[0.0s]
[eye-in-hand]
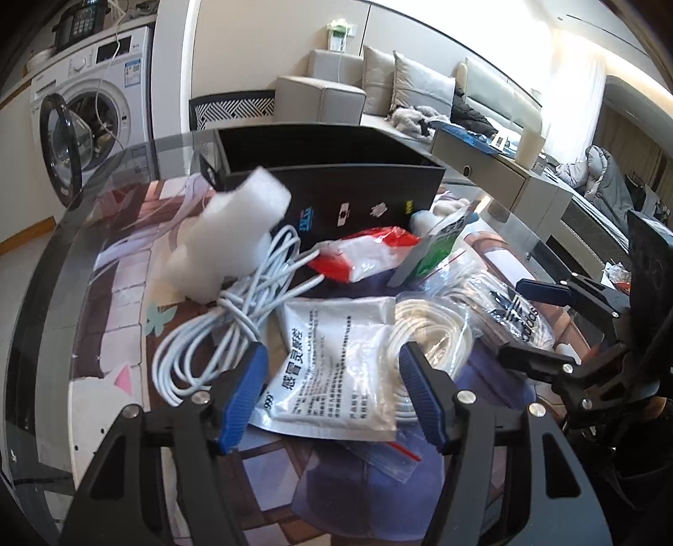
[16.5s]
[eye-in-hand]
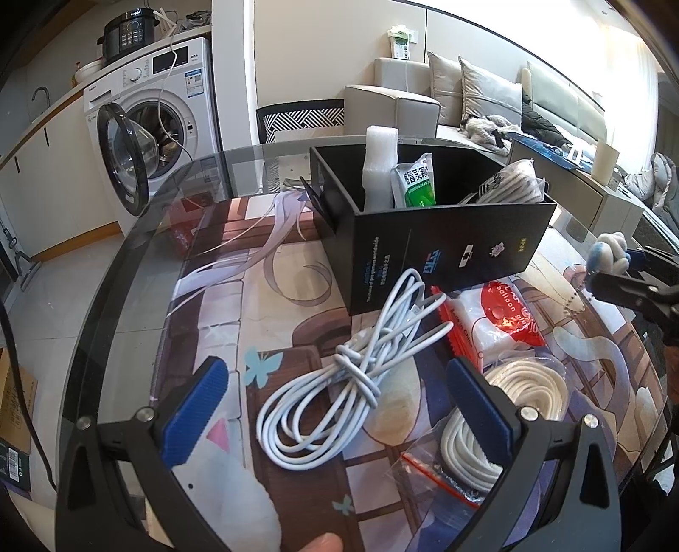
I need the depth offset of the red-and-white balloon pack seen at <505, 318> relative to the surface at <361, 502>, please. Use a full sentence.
The front-to-back separation from the surface at <361, 502> back to the red-and-white balloon pack seen at <505, 318> is 4.7 cm.
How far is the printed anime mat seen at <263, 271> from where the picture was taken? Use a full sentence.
From where the picture was taken, the printed anime mat seen at <263, 271> is about 19.5 cm away.
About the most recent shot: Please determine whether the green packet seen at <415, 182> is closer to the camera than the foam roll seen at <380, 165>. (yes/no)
no
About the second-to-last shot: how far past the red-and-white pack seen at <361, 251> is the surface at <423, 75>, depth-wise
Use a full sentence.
Depth-wise, the surface at <423, 75> exceeds the red-and-white pack seen at <361, 251> by 90.3 cm.
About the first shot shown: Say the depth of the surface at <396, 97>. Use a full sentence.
Measured from the camera, the surface at <396, 97> is 113.8 cm away.
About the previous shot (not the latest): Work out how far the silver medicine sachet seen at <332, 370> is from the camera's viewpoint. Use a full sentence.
The camera is separated from the silver medicine sachet seen at <332, 370> by 11.7 cm.
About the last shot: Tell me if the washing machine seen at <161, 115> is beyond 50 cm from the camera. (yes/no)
yes
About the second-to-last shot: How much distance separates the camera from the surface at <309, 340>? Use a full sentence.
Relative to the camera, the surface at <309, 340> sits at a depth of 13.1 cm.
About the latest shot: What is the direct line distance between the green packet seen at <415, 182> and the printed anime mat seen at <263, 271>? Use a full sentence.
The vector from the green packet seen at <415, 182> to the printed anime mat seen at <263, 271> has a length of 14.7 cm.
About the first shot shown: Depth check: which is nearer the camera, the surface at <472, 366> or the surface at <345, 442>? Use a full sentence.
Comparing the surface at <472, 366> with the surface at <345, 442>, the nearer to the camera is the surface at <345, 442>.
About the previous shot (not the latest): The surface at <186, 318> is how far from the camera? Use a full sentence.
From where the picture was taken, the surface at <186, 318> is about 14.0 cm away.
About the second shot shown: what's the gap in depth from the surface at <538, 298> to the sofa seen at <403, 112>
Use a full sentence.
Relative to the camera, the sofa seen at <403, 112> is deeper than the surface at <538, 298> by 56.9 cm.
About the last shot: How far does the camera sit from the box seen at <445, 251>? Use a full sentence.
The box seen at <445, 251> appears at a camera distance of 14.6 cm.
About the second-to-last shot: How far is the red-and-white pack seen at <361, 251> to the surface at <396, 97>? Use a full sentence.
From the red-and-white pack seen at <361, 251> to the surface at <396, 97> it is 143.7 cm.
